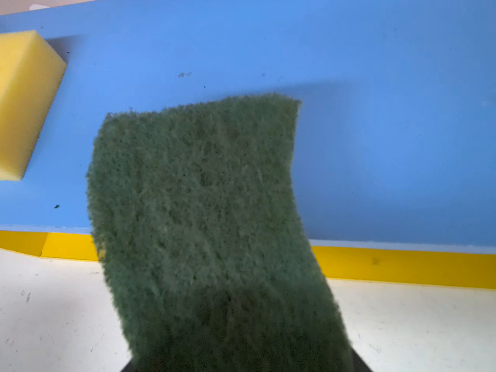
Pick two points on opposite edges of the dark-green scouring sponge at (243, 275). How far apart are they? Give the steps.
Actual size: about 6.0 cm
Edge pixels: (114, 302), (315, 261)
Apparent size = sqrt((315 - 114)^2 + (302 - 261)^2) = 205 px
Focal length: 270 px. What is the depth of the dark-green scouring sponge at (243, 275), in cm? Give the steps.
Depth = focal length * actual size / apparent size = 270 * 6.0 / 205 = 7.9 cm
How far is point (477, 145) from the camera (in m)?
0.134
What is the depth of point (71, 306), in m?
0.298
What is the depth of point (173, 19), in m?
0.212
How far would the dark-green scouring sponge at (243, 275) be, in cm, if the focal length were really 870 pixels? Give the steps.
Depth = focal length * actual size / apparent size = 870 * 6.0 / 205 = 25.5 cm
